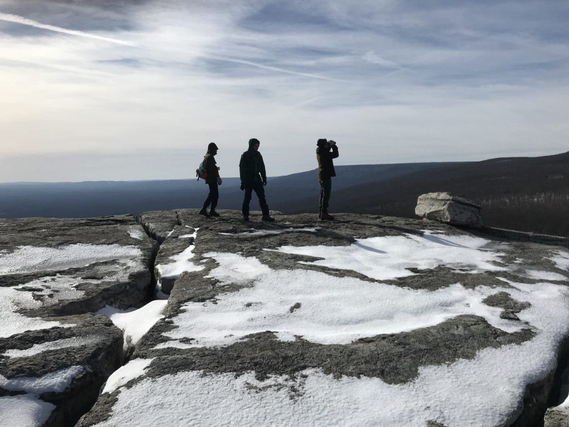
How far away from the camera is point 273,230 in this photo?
41.5 ft

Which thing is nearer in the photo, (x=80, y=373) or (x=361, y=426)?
(x=361, y=426)

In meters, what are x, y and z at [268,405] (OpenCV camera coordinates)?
(-0.16, 1.96, 4.23)

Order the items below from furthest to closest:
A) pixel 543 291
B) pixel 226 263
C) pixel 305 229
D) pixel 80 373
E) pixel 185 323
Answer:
pixel 305 229 > pixel 226 263 > pixel 543 291 > pixel 185 323 > pixel 80 373

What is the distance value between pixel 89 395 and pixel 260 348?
86.5 inches

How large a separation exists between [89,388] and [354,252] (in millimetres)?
6778

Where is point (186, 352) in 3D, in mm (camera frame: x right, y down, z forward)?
(-1241, 1769, 5267)

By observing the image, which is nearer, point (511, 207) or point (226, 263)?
point (226, 263)

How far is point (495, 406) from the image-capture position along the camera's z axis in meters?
4.26

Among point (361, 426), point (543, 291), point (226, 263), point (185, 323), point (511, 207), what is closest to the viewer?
point (361, 426)

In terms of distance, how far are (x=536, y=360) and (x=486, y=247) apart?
21.9 feet

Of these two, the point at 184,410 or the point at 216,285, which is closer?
the point at 184,410

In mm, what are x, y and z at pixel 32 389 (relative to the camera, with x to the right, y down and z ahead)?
(-2938, 2045, 4833)

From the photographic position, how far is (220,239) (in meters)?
11.2

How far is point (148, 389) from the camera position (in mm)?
4467

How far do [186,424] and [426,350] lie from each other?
10.3ft

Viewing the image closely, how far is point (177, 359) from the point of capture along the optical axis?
5.07 metres

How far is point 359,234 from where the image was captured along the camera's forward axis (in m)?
12.3

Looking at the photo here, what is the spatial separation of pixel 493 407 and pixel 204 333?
12.0 feet

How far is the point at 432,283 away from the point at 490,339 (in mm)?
2376

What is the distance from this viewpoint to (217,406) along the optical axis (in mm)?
4174

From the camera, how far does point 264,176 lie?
44.6 ft

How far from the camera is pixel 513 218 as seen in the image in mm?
65652
